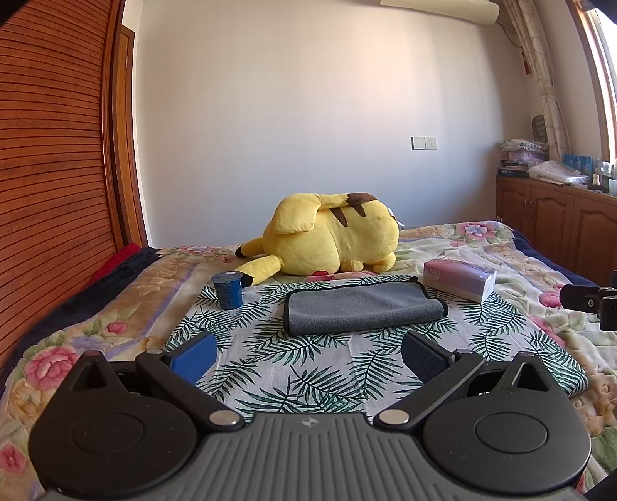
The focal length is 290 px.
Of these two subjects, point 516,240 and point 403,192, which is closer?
point 516,240

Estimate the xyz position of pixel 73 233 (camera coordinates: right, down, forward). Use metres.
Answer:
(-0.642, -0.090, 0.572)

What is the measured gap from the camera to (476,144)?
5.131 feet

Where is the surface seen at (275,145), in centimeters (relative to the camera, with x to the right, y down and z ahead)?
(-21.9, -72.5, 159.9)

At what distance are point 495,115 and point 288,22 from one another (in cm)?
151.1

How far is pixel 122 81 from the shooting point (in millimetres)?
1264

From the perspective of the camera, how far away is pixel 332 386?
34.4cm

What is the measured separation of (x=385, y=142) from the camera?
62.65 inches

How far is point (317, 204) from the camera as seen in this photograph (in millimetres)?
750

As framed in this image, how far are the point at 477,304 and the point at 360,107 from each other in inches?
57.10

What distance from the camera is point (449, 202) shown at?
5.586 feet

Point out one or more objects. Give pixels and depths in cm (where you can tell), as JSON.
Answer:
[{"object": "grey towel", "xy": [363, 308], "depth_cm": 51.3}, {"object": "leaf-print cloth", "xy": [308, 366], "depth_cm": 38.5}, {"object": "yellow plush toy", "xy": [332, 239], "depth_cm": 75.0}, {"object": "wooden wardrobe", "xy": [50, 153]}, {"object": "blue cup", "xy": [228, 290], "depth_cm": 54.8}, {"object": "tissue box", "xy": [459, 279], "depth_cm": 53.3}]

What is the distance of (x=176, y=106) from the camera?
4.860 feet

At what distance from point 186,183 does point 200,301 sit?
136.1 centimetres

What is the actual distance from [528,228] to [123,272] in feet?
6.489

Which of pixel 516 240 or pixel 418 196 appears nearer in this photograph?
pixel 516 240

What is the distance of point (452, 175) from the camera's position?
1642 mm

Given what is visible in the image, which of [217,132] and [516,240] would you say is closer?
[516,240]
